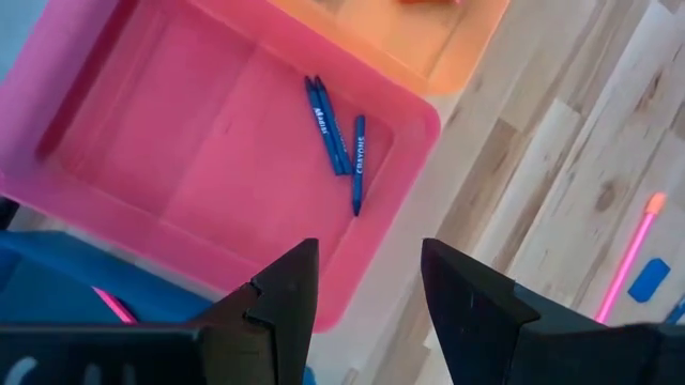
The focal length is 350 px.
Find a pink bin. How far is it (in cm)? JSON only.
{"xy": [163, 149], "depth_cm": 28.0}
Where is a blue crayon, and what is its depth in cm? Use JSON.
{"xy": [319, 117], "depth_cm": 29.2}
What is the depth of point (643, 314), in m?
0.382
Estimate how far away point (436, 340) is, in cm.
34.0
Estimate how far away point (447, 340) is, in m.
0.087
